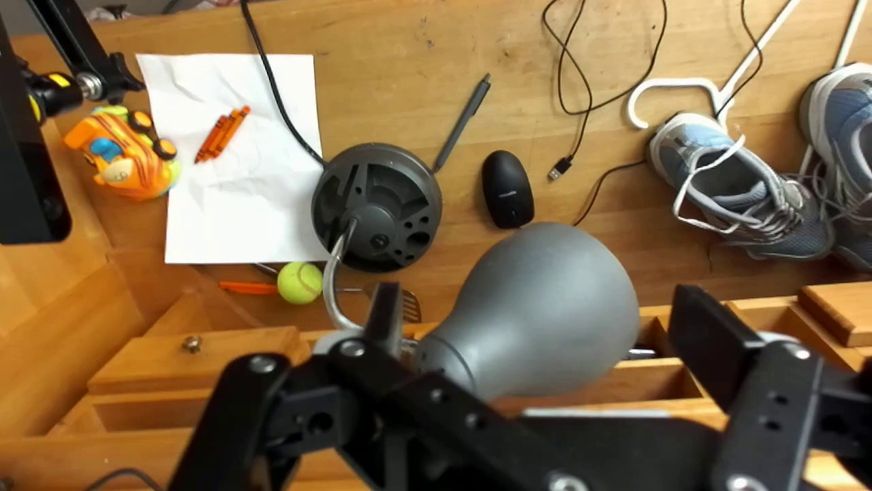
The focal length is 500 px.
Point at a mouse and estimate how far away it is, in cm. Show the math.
Pixel: (508, 189)
Edges: (484, 196), (529, 183)
Apparent size = √((529 − 484)² + (196 − 183)²) = 47 px
Actual size ≈ 6.1 cm
Distance = focal length × actual size / apparent size = 500 × 6.1 / 47 = 64.9 cm
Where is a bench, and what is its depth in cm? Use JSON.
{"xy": [402, 48], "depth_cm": 59.1}
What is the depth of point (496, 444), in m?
0.078
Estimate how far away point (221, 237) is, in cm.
69.7
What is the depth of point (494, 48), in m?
0.589
